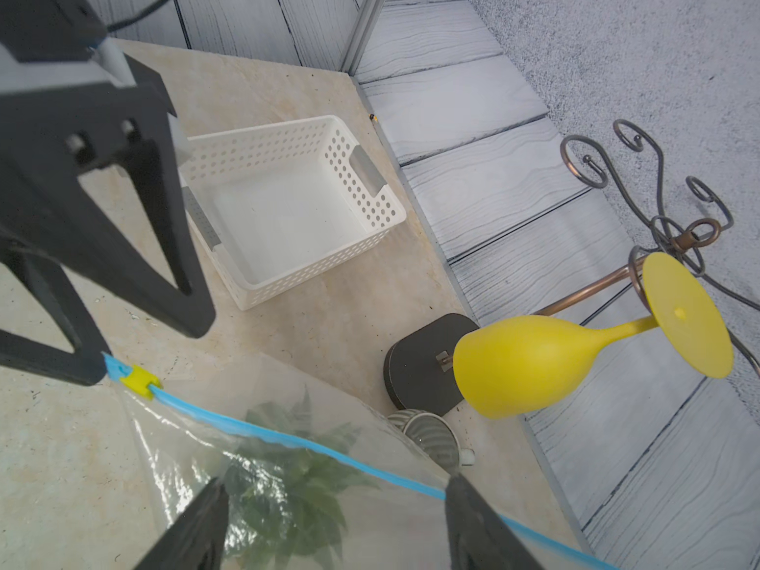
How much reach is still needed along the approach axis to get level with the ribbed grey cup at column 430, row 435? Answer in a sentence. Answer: The forward offset of the ribbed grey cup at column 430, row 435 from the gripper's fingertips along the tool axis is 8.4 inches.
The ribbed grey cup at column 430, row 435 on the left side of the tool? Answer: No.
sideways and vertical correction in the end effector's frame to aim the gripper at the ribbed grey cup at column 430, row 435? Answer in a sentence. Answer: The in-plane displacement from the gripper axis to the ribbed grey cup at column 430, row 435 amounts to 4.1 inches right and 8.7 inches down.
